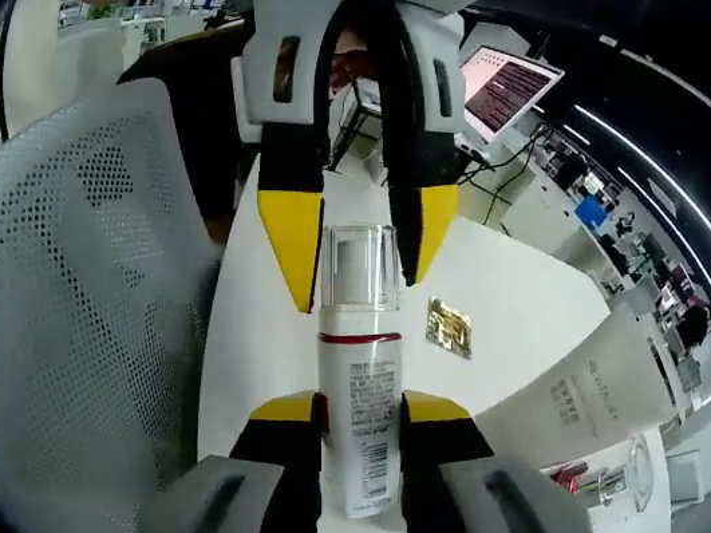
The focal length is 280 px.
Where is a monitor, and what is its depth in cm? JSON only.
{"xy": [506, 83], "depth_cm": 44.2}
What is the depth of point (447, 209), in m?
0.115
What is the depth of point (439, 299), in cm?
33.8
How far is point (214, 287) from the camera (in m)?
0.232
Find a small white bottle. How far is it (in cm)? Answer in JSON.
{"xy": [360, 338], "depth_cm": 9.4}
